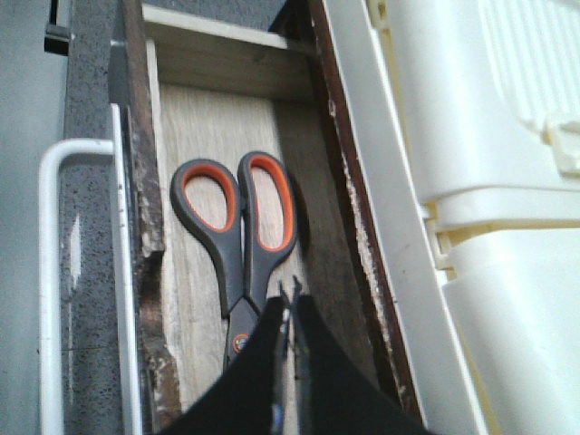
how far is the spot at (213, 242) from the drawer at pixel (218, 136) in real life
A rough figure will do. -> Estimated: 7 cm.
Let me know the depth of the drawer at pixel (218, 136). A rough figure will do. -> 28 cm.
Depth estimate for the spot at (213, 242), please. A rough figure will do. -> The camera is 24 cm from the spot at (213, 242).
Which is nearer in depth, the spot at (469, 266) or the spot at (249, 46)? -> Closer: the spot at (469, 266)
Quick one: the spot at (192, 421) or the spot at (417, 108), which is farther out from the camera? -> The more distant is the spot at (417, 108).
